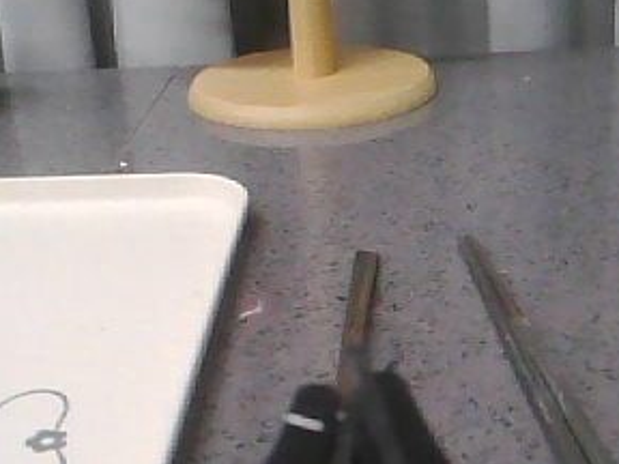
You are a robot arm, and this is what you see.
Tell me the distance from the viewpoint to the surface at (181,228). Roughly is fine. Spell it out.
Forty-five centimetres
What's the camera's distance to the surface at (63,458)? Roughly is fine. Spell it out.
Thirty centimetres
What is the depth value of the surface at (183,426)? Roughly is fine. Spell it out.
Thirty-two centimetres
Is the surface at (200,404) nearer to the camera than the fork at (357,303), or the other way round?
The surface at (200,404)
